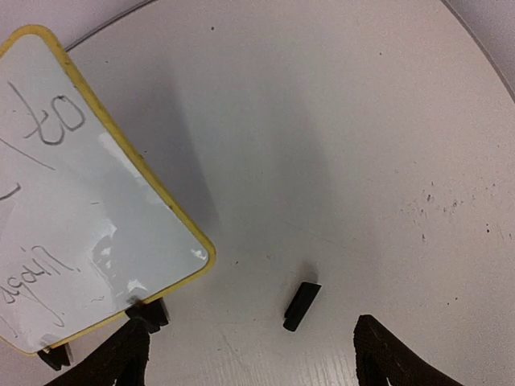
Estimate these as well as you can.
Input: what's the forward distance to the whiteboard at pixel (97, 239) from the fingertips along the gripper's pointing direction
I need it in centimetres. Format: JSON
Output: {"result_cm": 7.8}
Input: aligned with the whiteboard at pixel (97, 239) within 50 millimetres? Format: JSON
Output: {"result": false}
